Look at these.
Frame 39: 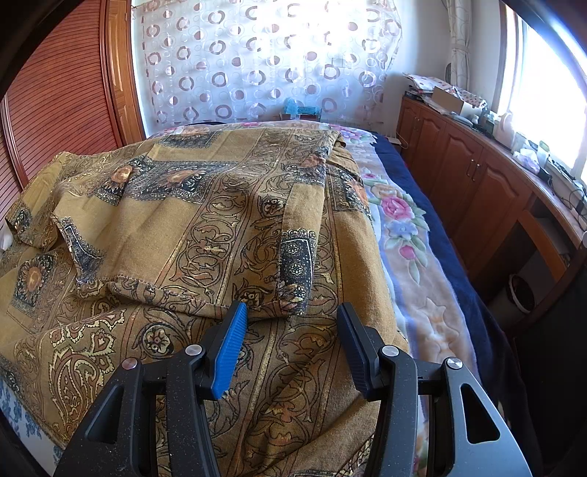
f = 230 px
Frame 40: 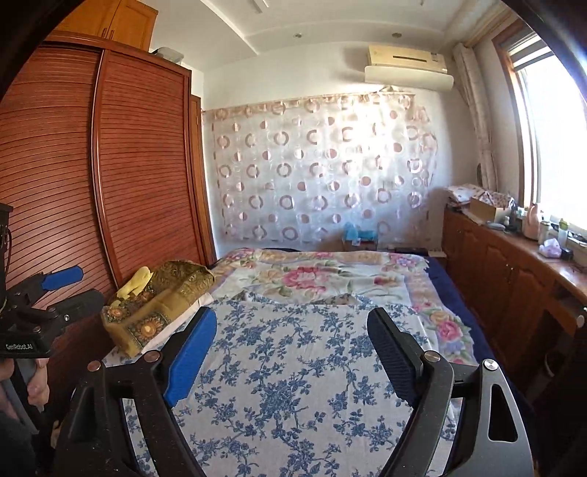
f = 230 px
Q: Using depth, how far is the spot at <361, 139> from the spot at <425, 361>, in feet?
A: 6.6 feet.
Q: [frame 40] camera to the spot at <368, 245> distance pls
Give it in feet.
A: 6.0 feet.
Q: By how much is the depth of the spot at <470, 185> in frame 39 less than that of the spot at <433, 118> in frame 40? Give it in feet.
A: 2.1 feet.
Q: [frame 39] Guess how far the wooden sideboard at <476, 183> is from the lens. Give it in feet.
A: 2.7 feet.
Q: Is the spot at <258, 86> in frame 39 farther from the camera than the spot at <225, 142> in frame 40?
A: No.
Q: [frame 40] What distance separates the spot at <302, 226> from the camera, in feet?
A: 6.8 feet.
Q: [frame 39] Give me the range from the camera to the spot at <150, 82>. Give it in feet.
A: 4.4 feet.
